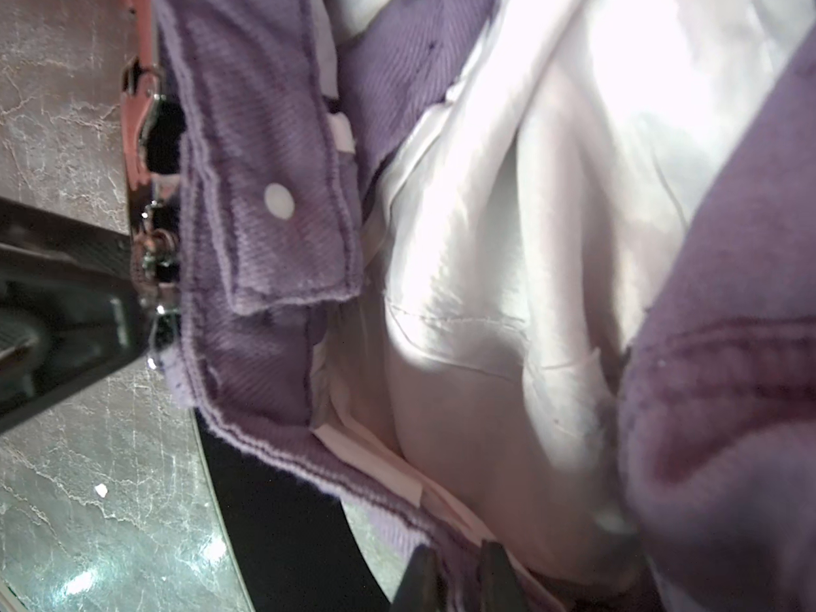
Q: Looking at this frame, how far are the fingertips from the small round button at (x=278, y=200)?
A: 87 mm from the fingertips.
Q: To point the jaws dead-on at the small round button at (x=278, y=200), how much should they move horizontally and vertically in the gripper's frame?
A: Move the gripper 41 mm to the left and 67 mm up.
